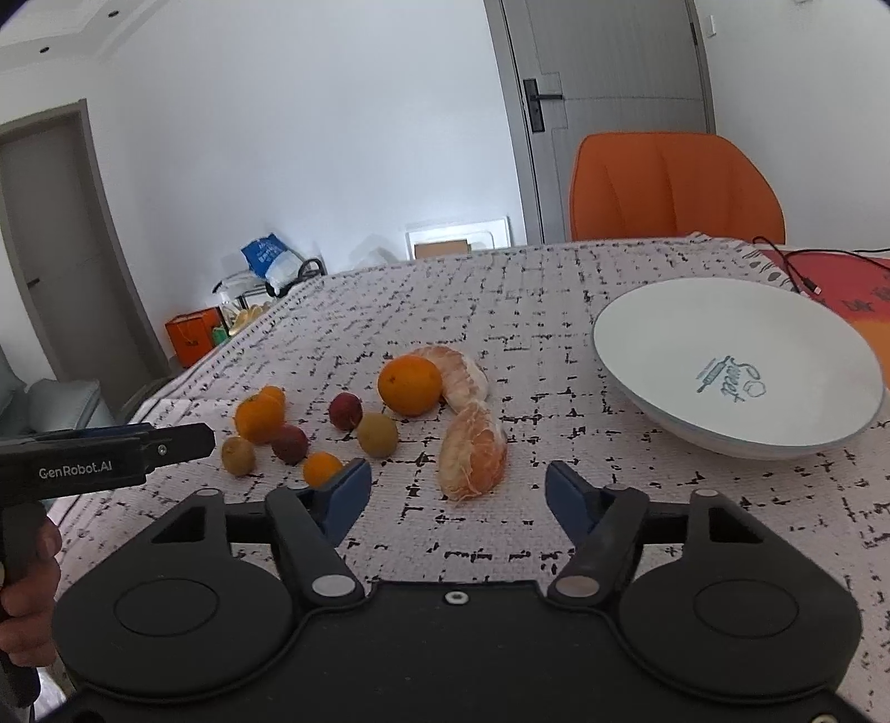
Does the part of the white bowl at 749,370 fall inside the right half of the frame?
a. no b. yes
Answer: b
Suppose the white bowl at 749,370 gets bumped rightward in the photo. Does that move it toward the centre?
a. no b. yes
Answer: a
